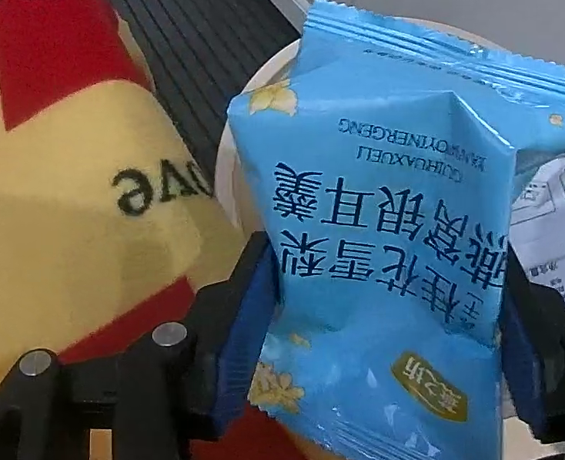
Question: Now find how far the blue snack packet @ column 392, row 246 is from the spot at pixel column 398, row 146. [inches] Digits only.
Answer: 1.0

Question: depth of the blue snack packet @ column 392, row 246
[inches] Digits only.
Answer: 4.2

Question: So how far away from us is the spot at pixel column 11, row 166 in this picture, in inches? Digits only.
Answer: 6.1

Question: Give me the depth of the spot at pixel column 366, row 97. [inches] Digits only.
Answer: 3.3

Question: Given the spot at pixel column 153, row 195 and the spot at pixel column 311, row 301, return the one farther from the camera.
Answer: spot at pixel column 153, row 195

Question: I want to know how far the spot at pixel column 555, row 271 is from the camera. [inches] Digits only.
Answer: 6.9

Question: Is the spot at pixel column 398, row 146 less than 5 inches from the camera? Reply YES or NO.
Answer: YES

